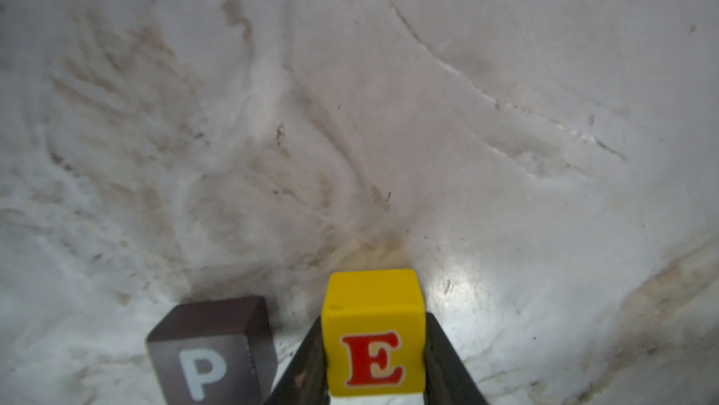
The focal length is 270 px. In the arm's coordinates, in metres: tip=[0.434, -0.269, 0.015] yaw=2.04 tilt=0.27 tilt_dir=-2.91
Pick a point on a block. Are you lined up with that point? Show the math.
Block: at (372, 312)
Where the gripper would land: (378, 327)
Error right in the picture ~ -0.003 m
Error up in the picture ~ 0.018 m
Picture right, in the arm's axes = (cos(yaw), sin(yaw)) = (cos(2.04), sin(2.04)) = (-0.452, 0.892)
Picture up, in the arm's axes = (-sin(yaw), cos(yaw)) = (-0.892, -0.452)
Move = error right * picture right + error up * picture up = -0.003 * (-0.452, 0.892) + 0.018 * (-0.892, -0.452) = (-0.015, -0.011) m
Goal = tip + move = (0.434, -0.269) + (-0.015, -0.011) = (0.419, -0.280) m
Distance to move = sqrt((-0.015)**2 + (-0.011)**2) = 0.019 m
Lined up (within 0.02 m)? 0.019 < 0.02, so yes
